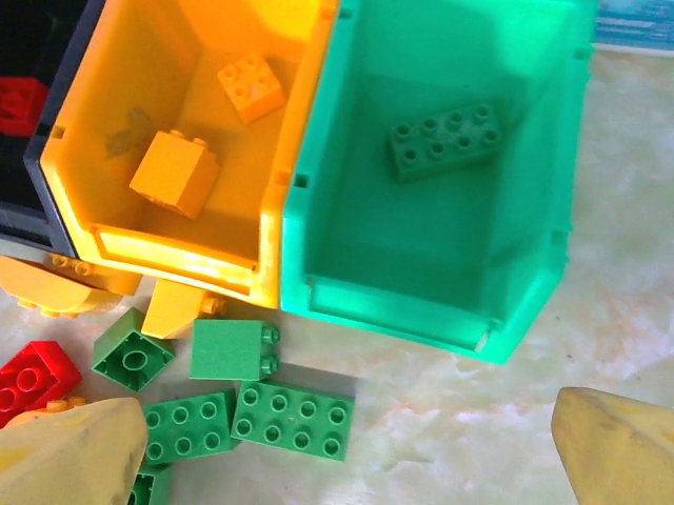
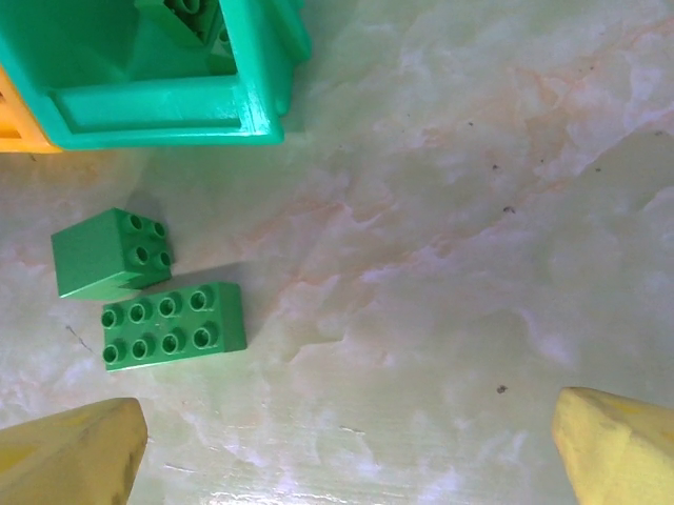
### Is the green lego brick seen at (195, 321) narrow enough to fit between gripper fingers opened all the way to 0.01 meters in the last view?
Nope

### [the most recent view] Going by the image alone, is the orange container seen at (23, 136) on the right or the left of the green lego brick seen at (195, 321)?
left

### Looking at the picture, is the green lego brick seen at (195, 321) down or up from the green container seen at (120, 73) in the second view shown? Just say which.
down

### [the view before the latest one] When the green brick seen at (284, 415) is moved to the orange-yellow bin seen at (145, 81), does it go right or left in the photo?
left

